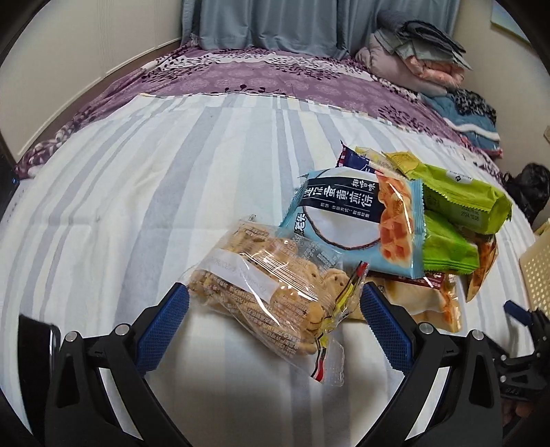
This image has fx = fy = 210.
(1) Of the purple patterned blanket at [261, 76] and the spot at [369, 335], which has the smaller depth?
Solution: The spot at [369, 335].
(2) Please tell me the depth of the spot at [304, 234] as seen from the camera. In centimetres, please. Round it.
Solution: ~14 centimetres.
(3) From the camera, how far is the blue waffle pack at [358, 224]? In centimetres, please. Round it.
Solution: ~14 centimetres.
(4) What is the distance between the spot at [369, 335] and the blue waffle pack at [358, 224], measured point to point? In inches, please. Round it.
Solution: ~3 inches.
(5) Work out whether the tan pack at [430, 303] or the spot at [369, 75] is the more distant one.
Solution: The spot at [369, 75].
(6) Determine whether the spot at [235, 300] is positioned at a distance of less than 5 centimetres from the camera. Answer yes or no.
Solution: No.
